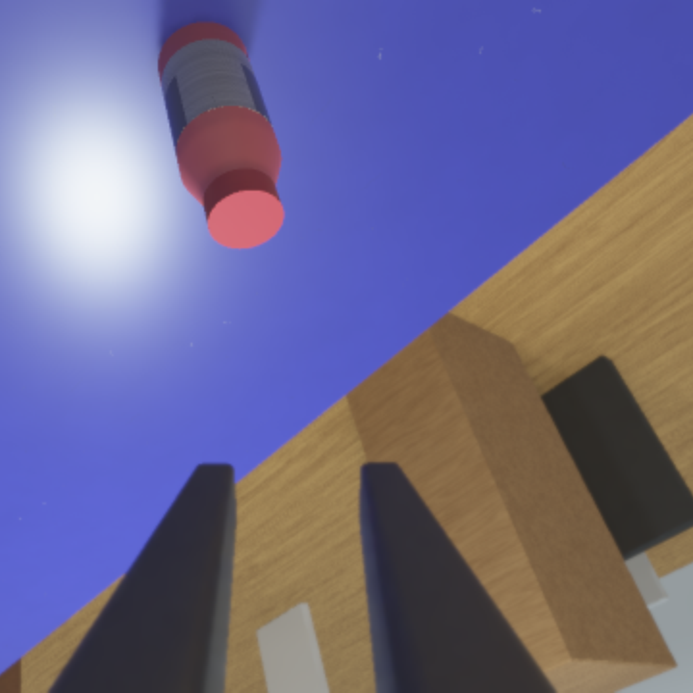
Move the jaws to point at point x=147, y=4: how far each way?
Left: 65 millimetres, up: 58 millimetres.
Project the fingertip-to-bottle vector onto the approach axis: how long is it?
Around 191 millimetres.
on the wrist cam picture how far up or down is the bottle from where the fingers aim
Up: 18 millimetres.
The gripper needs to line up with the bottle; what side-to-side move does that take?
Left: 28 millimetres.
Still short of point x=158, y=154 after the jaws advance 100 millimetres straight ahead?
Yes.
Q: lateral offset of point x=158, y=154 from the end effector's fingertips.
Left: 69 millimetres.
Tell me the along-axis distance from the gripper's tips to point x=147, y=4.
Around 254 millimetres.
